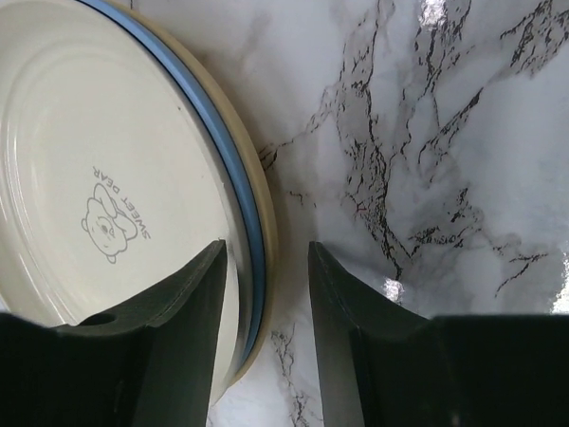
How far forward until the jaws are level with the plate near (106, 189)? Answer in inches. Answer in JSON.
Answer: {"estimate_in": 2.0}
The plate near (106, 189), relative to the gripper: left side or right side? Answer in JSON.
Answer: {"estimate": "left"}
